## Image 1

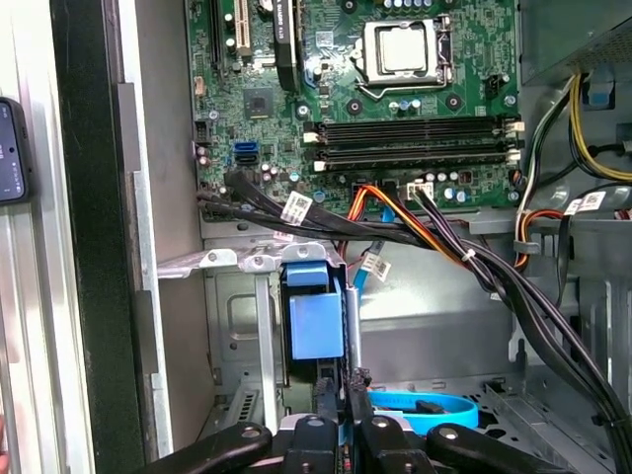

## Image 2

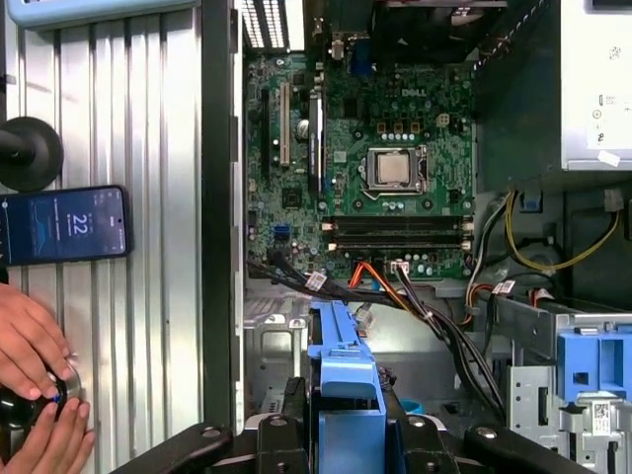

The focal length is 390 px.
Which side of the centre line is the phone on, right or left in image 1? Left
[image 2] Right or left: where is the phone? Left
